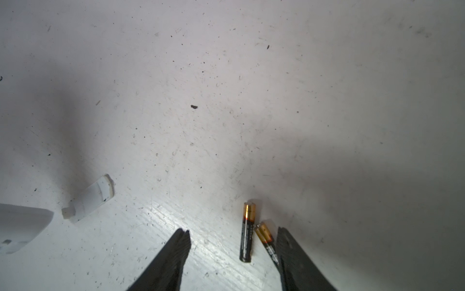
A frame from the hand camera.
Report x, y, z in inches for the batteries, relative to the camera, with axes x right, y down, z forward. (0.5, 2.8, 5.3)
